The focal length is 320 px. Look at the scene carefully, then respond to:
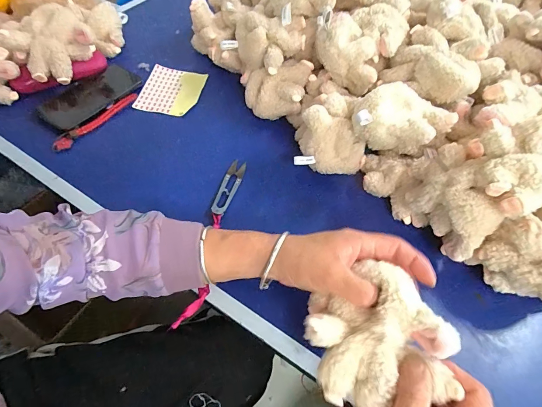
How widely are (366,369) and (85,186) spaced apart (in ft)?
1.305

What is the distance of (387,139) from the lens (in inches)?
15.22

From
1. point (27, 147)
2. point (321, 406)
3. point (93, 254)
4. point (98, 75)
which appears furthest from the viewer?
point (321, 406)

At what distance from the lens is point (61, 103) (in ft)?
1.751

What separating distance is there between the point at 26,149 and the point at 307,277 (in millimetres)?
445

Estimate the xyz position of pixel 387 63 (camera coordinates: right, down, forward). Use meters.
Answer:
(0.174, -0.209, 0.482)

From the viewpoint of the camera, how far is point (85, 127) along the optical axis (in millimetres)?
466

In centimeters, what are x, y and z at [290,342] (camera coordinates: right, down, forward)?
(2.0, 14.8, 34.5)

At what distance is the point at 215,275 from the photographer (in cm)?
33.1

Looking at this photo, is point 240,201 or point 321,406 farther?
point 321,406

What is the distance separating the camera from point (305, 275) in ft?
0.971

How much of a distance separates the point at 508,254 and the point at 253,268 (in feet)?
0.907

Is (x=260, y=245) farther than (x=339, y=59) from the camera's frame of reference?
No

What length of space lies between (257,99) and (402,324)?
377 mm

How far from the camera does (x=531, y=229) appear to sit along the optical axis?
33.8 cm

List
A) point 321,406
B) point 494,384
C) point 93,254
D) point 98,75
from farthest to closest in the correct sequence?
point 321,406 > point 98,75 > point 494,384 > point 93,254

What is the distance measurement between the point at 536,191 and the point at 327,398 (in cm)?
27.5

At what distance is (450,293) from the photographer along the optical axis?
0.401m

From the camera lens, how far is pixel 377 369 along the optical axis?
258 millimetres

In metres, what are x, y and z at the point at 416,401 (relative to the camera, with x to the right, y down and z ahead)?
(0.104, 0.143, 0.239)

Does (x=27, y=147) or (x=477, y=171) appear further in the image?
(x=27, y=147)

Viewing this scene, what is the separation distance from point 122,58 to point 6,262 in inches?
18.52

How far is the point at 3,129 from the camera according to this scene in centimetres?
45.8
